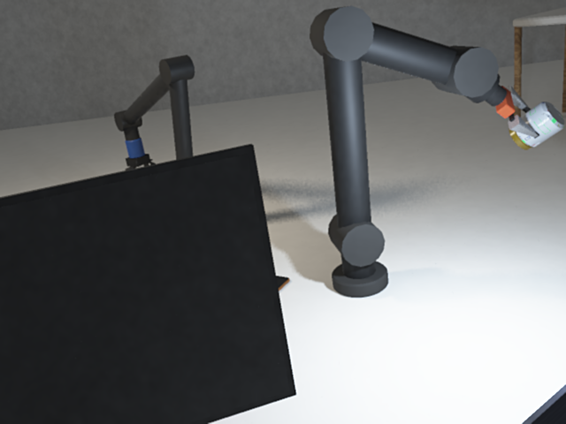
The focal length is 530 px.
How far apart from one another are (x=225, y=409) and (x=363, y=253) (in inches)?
21.61

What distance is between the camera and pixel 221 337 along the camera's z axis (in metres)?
0.669

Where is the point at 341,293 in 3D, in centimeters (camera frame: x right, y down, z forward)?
(13.5, 18.8, 120.6)

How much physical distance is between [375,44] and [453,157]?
3.714 feet

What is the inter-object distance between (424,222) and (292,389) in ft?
3.009

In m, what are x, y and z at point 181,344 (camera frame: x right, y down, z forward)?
(-0.126, 0.165, 0.656)

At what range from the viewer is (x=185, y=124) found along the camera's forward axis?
1512 millimetres

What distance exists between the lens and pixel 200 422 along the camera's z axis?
70.1cm

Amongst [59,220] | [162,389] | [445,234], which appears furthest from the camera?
[445,234]

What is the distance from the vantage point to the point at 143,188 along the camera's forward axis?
22.99 inches

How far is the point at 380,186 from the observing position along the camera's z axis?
6.106 feet

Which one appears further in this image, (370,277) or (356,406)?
(370,277)

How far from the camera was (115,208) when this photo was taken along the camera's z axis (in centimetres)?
58.2

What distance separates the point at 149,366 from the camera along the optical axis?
653 mm

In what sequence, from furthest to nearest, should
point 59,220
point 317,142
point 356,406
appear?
point 317,142 → point 356,406 → point 59,220

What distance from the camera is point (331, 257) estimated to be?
1.401m

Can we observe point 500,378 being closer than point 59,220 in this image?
No

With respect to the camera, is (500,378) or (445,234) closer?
(500,378)

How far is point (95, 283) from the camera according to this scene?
602 millimetres

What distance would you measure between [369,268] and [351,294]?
7.3 cm

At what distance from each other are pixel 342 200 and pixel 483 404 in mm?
488

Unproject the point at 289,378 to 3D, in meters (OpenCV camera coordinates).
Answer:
(0.009, 0.228, 0.719)

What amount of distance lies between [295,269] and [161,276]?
768mm
